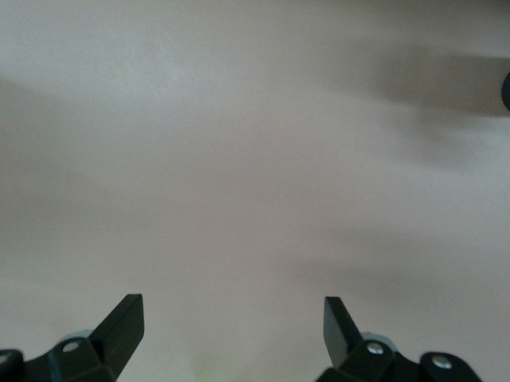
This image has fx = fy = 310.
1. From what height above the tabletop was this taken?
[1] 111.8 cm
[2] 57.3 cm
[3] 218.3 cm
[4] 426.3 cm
2
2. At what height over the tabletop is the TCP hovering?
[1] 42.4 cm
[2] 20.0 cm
1
